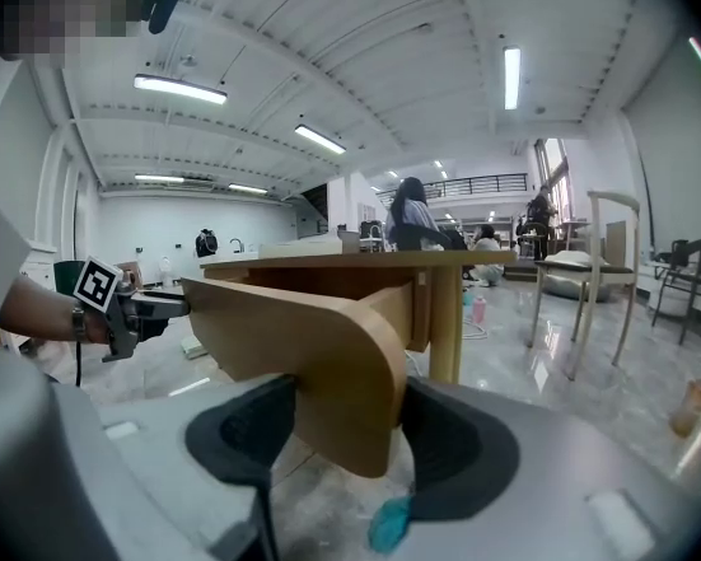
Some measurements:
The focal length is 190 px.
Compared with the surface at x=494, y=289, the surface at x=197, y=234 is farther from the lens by 2.57 metres.
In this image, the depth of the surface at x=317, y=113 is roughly 2.63 metres.
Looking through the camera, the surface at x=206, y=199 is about 4.64 metres away.
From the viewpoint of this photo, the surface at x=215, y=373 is 0.68 metres away.
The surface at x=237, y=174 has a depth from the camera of 4.29 metres.
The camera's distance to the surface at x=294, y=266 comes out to 0.26 metres.
